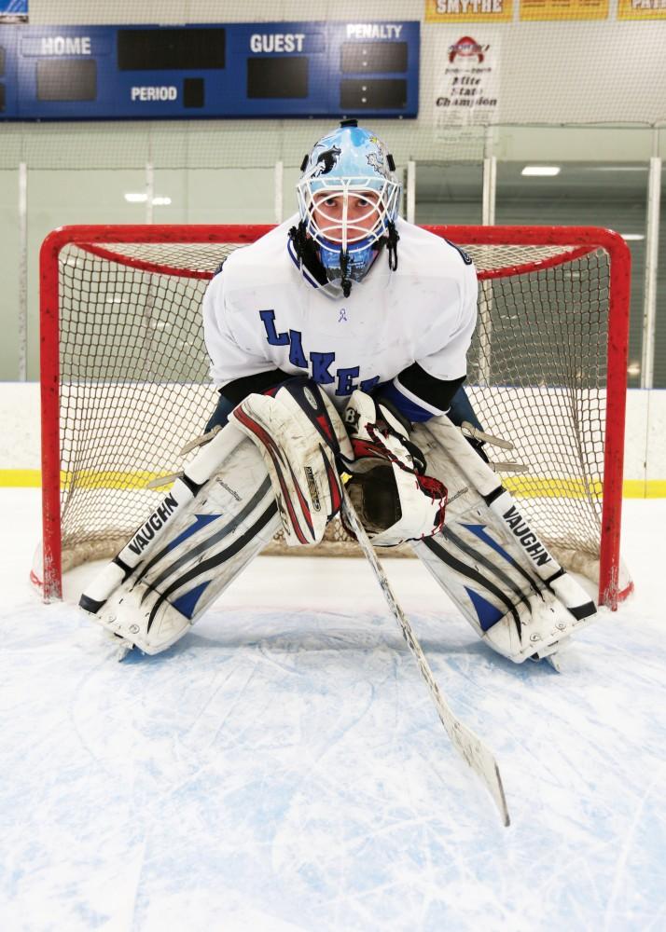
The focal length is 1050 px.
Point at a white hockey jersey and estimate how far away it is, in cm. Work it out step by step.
Position in the image: (341, 326)
Edge pixels: (203, 321), (476, 311)
Size in pixels = √((476 - 203)² + (321 - 311)²) = 273 px
Actual size ≈ 64.8 cm
Distance from the camera = focal length · actual size / size in pixels = 1050 · 64.8 / 273 = 249.2 cm
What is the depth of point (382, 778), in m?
2.045
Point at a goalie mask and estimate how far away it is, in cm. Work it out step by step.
Position in the image: (348, 203)
Edge pixels: (344, 294), (352, 119)
Size in pixels = √((352 - 344)² + (294 - 119)²) = 175 px
Actual size ≈ 39.7 cm
Distance from the camera = focal length · actual size / size in pixels = 1050 · 39.7 / 175 = 238.2 cm
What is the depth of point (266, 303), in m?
2.456
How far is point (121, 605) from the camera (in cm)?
255.9
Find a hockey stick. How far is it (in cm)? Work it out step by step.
Position in the image: (440, 703)
Edge pixels: (342, 485), (507, 823)
Size in pixels = √((507 - 342)² + (823 - 485)²) = 376 px
Actual size ≈ 74.7 cm
Distance from the camera = focal length · actual size / size in pixels = 1050 · 74.7 / 376 = 208.6 cm
